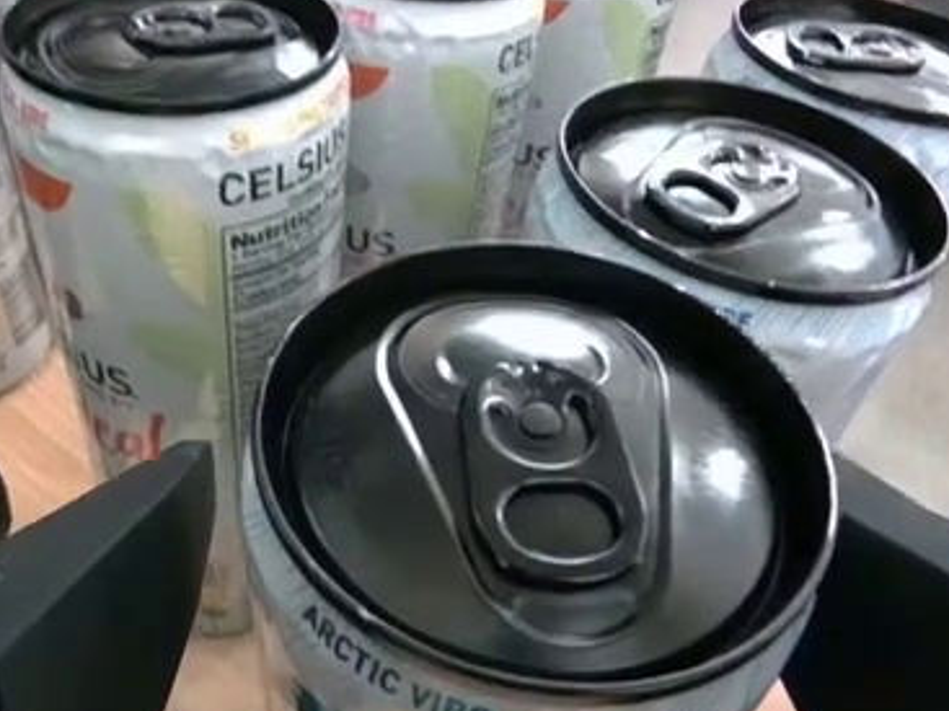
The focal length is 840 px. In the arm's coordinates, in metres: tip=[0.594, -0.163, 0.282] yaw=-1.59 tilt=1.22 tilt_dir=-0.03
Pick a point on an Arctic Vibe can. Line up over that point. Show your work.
Arctic Vibe can: pixel (526, 528)
Spot straight below the gripper: (484, 483)
Offset right in the image ≈ -0.001 m
Offset up in the image ≈ -0.024 m
Image right, in the arm's axes = (cos(yaw), sin(yaw)) = (cos(-1.59), sin(-1.59)) = (-0.019, -1.000)
Image up, in the arm's axes = (-sin(yaw), cos(yaw)) = (1.000, -0.019)
Move = offset right · image right + offset up · image up = -0.001 · (-0.019, -1.000) + (-0.024) · (1.000, -0.019) = (-0.024, 0.001) m
Goal = tip + move = (0.594, -0.163) + (-0.024, 0.001) = (0.570, -0.162) m
Distance to move = √((-0.024)² + 0.001²) = 0.024 m
Lined up to begin with (within 0.02 m)? 0.024 ≥ 0.02, so no
